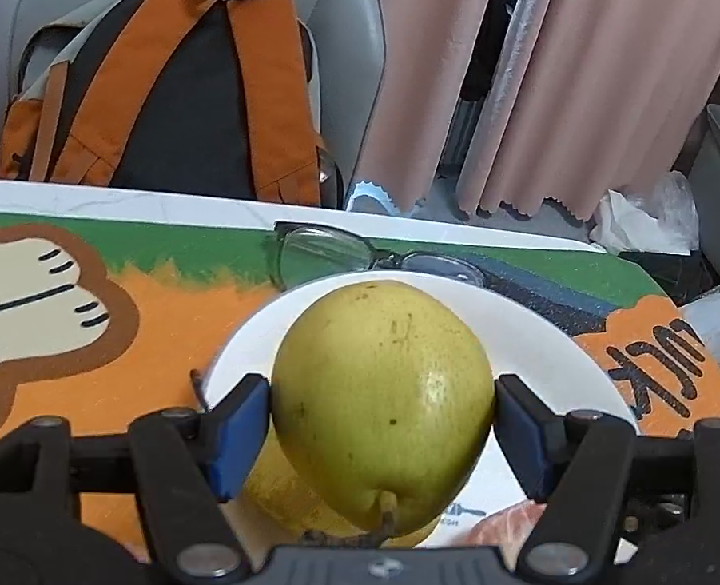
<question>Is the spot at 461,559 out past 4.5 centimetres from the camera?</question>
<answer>yes</answer>
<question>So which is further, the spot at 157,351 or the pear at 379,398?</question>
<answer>the spot at 157,351</answer>
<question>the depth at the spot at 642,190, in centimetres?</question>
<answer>189.0 centimetres</answer>
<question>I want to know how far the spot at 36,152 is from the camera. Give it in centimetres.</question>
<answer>53.2 centimetres</answer>
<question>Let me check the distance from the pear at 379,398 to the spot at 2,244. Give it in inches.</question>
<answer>12.0 inches</answer>
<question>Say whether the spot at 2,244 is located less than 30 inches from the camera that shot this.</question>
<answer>yes</answer>
